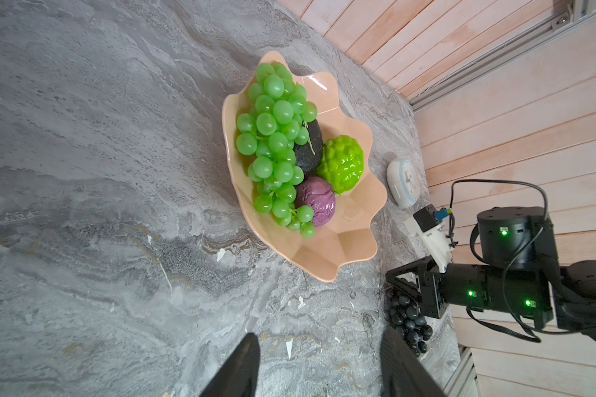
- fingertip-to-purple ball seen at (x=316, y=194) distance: 19.0 cm
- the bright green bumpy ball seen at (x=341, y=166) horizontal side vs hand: Right
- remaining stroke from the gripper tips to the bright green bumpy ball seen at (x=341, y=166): 22.2 cm
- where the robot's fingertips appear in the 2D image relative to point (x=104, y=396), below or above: Above
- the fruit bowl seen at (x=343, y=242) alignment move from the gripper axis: Right by 3.5 cm, then down by 9.0 cm
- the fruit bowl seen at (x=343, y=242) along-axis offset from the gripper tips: 20.2 cm
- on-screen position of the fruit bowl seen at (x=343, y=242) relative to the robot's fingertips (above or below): Above
